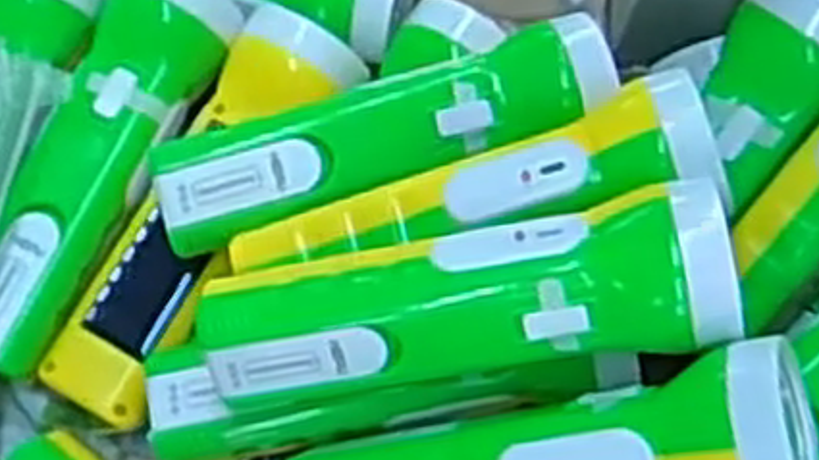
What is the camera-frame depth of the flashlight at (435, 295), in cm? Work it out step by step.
Edges: (207, 368), (732, 258)
True span across the view: about 17.3 cm
Span in the image = sqrt((732 - 207)^2 + (368 - 258)^2) = 536 px
Focal length: about 1410 px
Distance = focal length * true span / span in the image = 1410 * 17.3 / 536 = 45.5 cm
